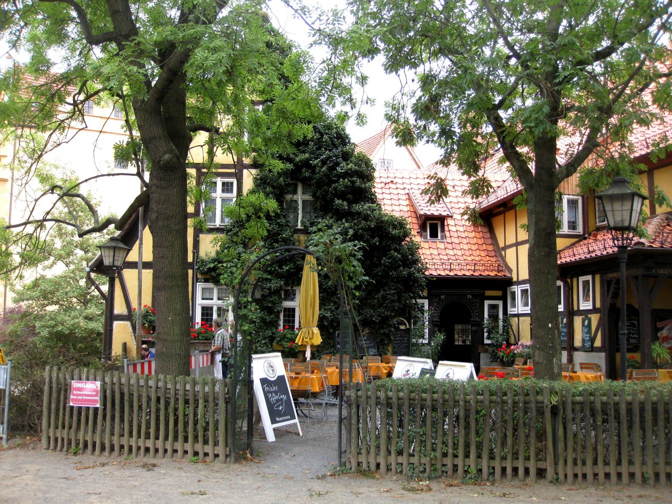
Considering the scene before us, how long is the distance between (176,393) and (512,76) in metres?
7.19

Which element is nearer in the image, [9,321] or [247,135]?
[247,135]

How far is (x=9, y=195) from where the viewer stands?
94.7 feet

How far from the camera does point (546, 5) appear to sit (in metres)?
8.79

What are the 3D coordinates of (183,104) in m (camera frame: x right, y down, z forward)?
(-2.54, -2.46, 10.02)

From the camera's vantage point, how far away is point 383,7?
32.2 ft

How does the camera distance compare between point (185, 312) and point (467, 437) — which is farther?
point (185, 312)

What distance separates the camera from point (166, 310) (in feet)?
29.2

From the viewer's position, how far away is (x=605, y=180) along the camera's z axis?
1078 centimetres

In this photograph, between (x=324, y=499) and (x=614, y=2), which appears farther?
(x=614, y=2)

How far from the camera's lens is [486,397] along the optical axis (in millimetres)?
7387

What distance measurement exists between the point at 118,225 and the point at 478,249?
13.4 m

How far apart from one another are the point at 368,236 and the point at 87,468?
1134 centimetres

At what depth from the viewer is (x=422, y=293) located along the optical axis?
19.5 metres

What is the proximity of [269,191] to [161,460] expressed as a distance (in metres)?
11.2

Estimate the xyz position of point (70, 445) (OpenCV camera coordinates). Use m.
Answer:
(-3.91, 2.85, 8.84)

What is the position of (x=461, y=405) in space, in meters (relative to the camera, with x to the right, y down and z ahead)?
(1.55, 1.90, 7.43)

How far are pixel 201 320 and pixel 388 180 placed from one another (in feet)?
28.8

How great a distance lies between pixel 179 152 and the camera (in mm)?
9836

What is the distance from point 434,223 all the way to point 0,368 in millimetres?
14955

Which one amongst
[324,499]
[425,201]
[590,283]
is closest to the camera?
[324,499]

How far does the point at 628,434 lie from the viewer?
7426 millimetres

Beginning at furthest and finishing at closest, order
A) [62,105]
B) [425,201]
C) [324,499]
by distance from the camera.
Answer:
[425,201] → [62,105] → [324,499]
